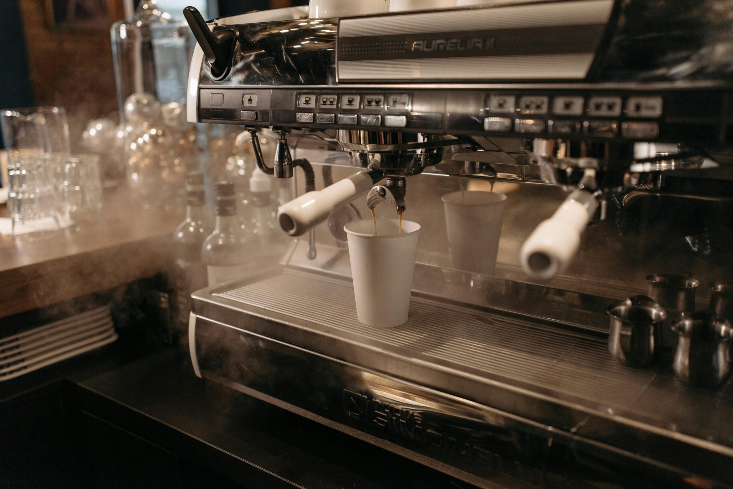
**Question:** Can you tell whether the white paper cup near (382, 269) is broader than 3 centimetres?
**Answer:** yes

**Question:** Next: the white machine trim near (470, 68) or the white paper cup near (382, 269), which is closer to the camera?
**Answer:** the white machine trim

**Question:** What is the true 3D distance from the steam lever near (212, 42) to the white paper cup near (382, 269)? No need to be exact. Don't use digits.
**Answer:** thirty-one centimetres

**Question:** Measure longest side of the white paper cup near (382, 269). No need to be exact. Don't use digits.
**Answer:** twelve centimetres

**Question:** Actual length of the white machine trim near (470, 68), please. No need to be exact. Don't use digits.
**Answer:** twenty-three centimetres

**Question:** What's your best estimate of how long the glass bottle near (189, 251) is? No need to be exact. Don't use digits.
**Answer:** twenty-six centimetres

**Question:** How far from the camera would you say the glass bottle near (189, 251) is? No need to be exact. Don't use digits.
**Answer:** one hundred twenty-five centimetres

